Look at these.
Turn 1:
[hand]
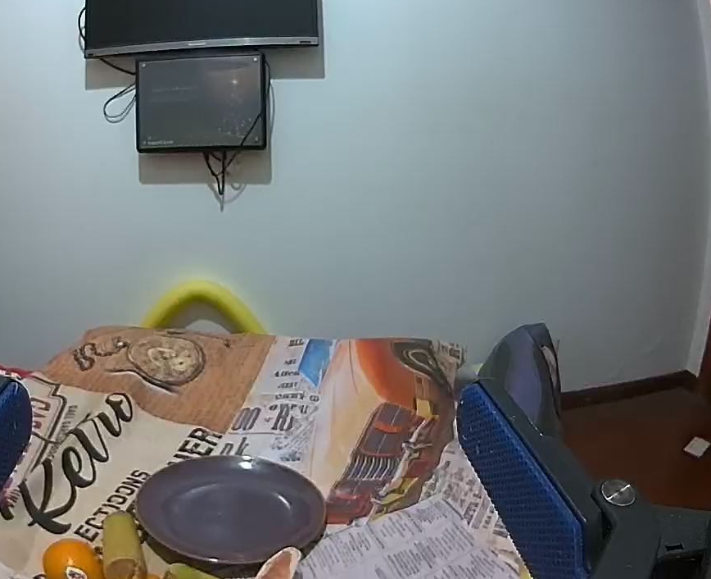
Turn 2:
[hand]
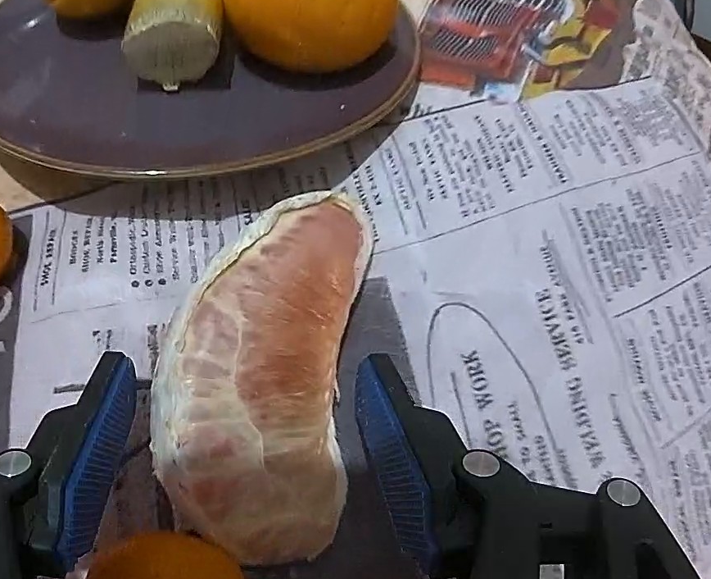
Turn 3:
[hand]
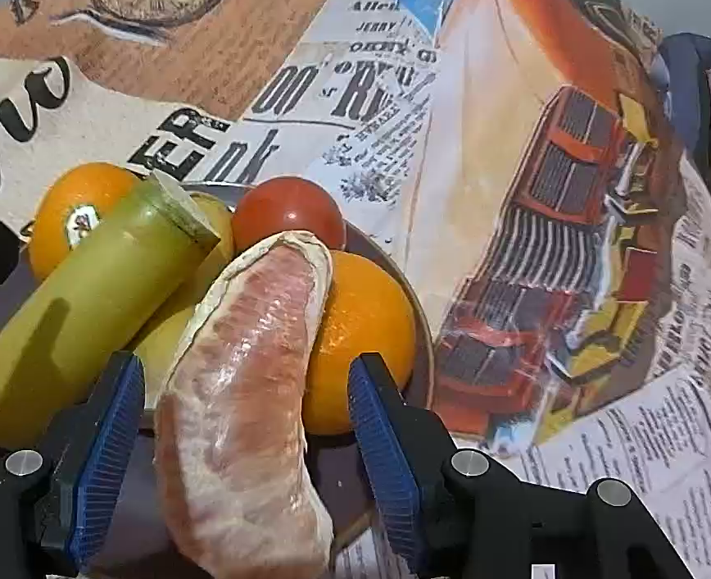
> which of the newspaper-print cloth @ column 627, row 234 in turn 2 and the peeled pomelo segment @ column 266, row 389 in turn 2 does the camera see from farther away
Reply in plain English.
I think the newspaper-print cloth.
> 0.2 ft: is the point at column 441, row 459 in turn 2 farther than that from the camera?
yes
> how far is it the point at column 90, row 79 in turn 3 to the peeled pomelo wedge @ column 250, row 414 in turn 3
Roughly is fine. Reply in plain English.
~1 ft
